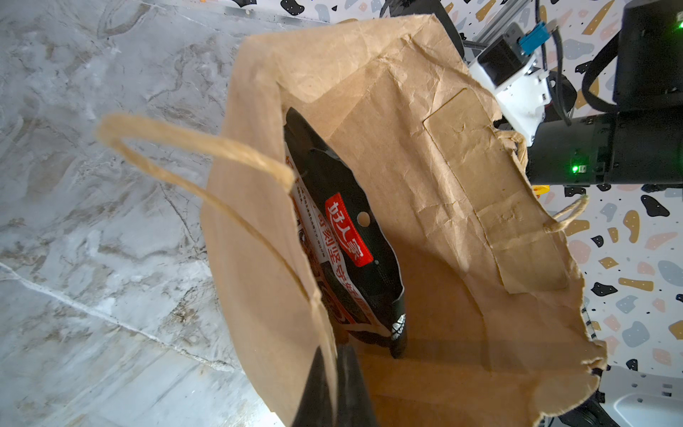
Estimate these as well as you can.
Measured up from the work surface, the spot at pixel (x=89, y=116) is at 0 mm.
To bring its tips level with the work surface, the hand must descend 269 mm.
